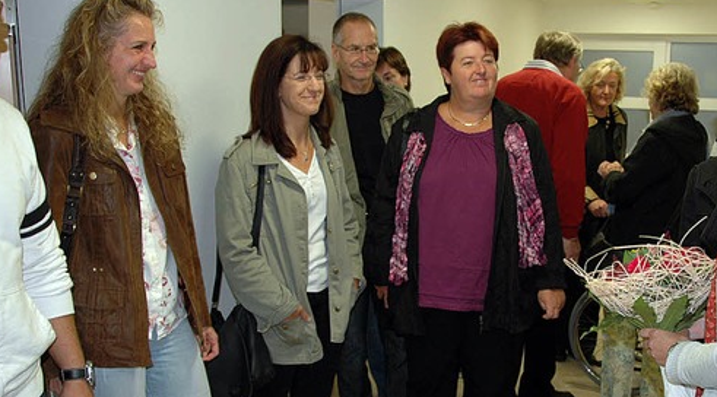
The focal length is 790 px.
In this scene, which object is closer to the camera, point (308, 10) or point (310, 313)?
point (310, 313)

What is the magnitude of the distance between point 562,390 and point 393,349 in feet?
3.87

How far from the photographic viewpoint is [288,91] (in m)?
2.44

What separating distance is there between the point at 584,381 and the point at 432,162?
6.96 ft

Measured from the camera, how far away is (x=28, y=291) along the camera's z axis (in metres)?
1.61

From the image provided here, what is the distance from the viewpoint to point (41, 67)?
220 centimetres

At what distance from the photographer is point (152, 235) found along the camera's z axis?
1.95 m

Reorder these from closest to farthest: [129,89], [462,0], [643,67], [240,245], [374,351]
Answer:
[129,89] → [240,245] → [374,351] → [462,0] → [643,67]

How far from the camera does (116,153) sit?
6.05ft

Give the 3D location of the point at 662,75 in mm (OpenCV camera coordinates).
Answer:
(1374, -559, 3504)

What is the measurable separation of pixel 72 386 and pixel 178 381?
358 mm

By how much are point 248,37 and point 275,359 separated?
111 cm

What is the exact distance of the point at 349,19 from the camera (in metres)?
3.04

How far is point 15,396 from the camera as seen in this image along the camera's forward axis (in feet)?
4.90

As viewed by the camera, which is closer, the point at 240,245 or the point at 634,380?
the point at 240,245

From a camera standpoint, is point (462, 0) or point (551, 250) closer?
point (551, 250)

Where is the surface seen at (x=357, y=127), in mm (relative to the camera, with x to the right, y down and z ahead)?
(-5, -273, 3046)

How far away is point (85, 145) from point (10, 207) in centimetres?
36

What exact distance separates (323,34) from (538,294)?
75.1 inches

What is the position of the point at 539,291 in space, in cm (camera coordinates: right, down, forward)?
(59, 30, 253)

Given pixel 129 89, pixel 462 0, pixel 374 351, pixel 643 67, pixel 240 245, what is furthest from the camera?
pixel 643 67

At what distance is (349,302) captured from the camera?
2.53 meters

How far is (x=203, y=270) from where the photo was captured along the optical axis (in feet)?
8.53
